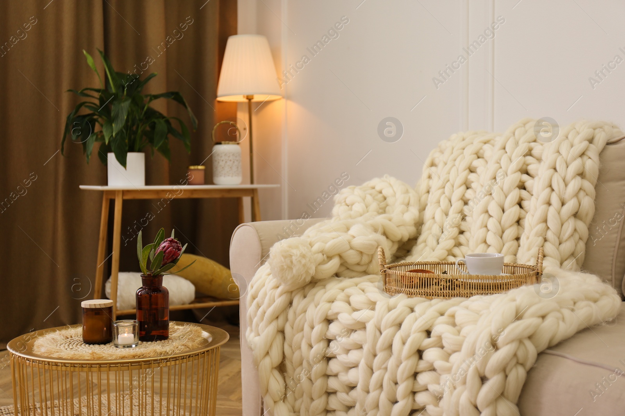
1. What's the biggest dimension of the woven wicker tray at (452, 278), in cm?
40 centimetres
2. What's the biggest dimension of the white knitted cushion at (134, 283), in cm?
36 centimetres
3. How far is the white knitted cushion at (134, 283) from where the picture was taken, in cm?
333 centimetres
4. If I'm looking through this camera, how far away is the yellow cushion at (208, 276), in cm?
353 centimetres
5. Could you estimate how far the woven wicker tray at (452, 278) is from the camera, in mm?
2152 millimetres
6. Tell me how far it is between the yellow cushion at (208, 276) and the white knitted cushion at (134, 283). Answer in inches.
13 inches
